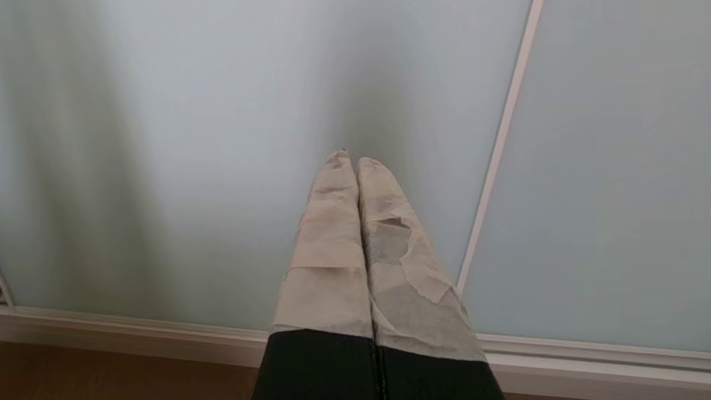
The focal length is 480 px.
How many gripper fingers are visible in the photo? Two
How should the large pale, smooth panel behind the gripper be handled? It should be touched gently, without striking or scratching its surface.
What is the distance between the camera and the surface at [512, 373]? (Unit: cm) 90.4cm
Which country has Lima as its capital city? Peru
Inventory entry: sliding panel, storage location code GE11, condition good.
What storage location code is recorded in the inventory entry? GE11
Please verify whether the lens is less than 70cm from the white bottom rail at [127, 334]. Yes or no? no
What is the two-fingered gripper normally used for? Grasping and holding objects
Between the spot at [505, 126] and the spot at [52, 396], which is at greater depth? the spot at [52, 396]
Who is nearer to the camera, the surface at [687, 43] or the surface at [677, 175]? the surface at [687, 43]
